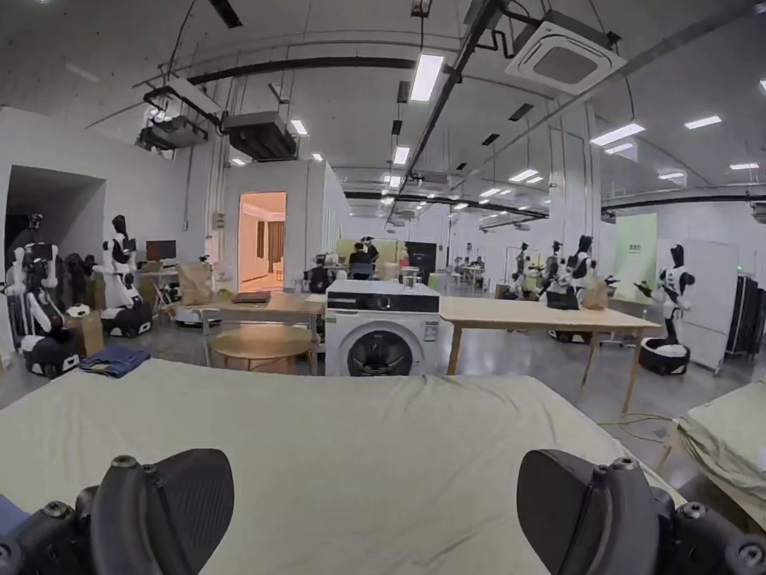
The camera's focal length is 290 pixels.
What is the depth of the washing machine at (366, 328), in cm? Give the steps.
Physical size ≈ 57.1 cm
Endpoints: (325, 327), (437, 331)
Apparent size = √((437 − 325)² + (331 − 327)²) = 112 px
Distance from the camera = focal length × physical size ÷ apparent size = 290 × 57.1 ÷ 112 = 147.8 cm
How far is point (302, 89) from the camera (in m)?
5.579
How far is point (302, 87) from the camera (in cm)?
549.9
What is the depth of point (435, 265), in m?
7.645
